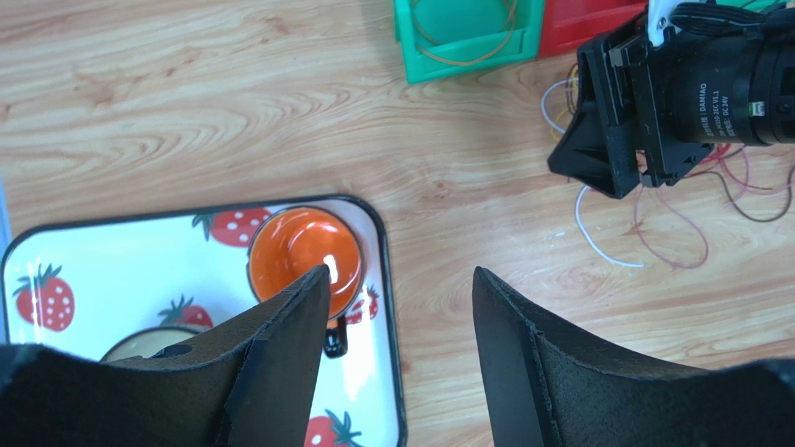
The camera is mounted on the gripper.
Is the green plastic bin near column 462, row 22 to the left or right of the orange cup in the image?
Right.
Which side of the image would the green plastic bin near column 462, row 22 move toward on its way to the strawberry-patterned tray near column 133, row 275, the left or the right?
Left.
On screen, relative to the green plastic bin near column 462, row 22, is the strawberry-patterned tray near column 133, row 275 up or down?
Down.
